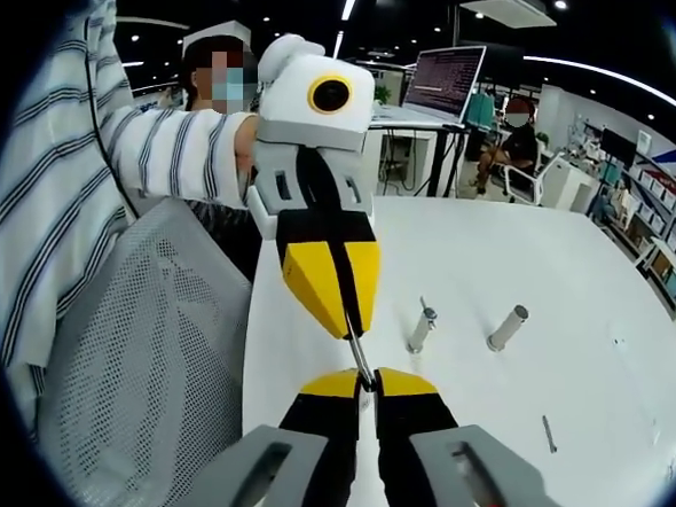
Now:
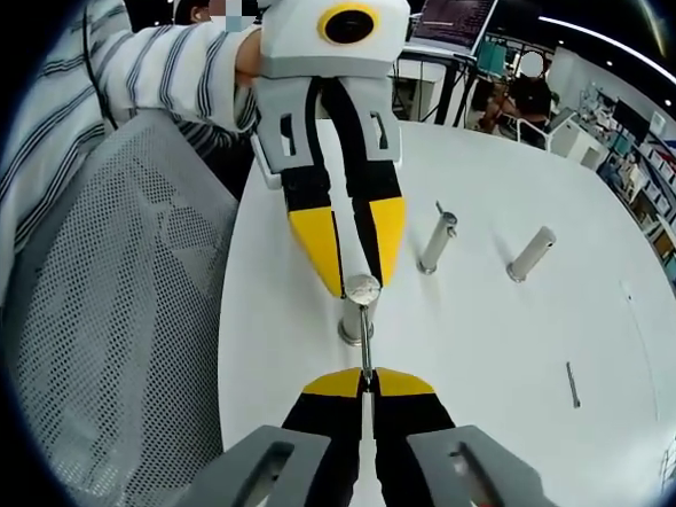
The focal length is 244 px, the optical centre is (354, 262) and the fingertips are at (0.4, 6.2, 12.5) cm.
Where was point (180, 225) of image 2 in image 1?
[203, 304]
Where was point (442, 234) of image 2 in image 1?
[425, 324]
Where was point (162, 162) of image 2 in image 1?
[183, 247]
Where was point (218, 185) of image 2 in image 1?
[234, 269]
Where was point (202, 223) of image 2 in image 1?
[221, 302]
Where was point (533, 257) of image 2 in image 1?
[509, 330]
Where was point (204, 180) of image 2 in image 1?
[221, 264]
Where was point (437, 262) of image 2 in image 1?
[422, 343]
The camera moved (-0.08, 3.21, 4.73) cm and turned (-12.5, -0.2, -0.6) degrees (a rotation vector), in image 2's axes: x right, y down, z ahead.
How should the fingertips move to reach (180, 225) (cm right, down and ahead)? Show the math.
Same point in image 1: (203, 304)
Lens distortion: too large to triangulate
Estimated depth ≈ 18.8 cm
Right of the camera ≈ -16.8 cm
Down from the camera ≈ -3.6 cm
From the fingertips = (right, down, depth) − fingertips = (-16.8, -3.6, 18.8) − (0.4, 6.2, 12.5) = (-17.2, -9.8, 6.3) cm
Is that point where the fingertips would close? no
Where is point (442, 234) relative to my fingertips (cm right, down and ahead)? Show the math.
Same point in image 1: (425, 324)
Lens distortion: too large to triangulate
Estimated depth ≈ 17.6 cm
Right of the camera ≈ 6.7 cm
Down from the camera ≈ -2.1 cm
From the fingertips = (right, down, depth) − fingertips = (6.7, -2.1, 17.6) − (0.4, 6.2, 12.5) = (6.3, -8.3, 5.1) cm
Is that point where the fingertips would close? no
